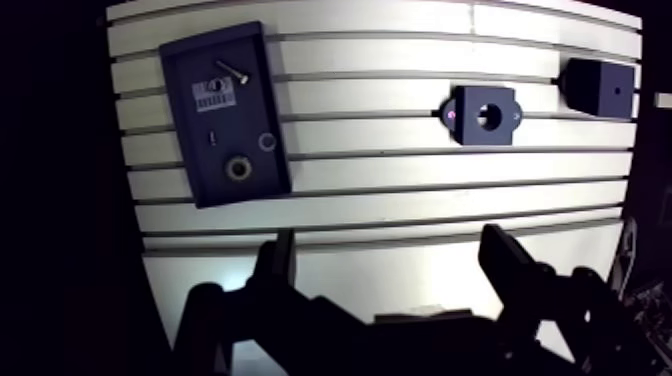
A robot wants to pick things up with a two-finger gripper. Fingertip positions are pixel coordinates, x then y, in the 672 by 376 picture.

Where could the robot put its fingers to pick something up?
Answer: [[455, 145], [474, 79]]

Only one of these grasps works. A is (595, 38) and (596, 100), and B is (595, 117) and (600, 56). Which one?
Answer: B

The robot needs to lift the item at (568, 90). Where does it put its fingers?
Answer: [[596, 118], [600, 55]]

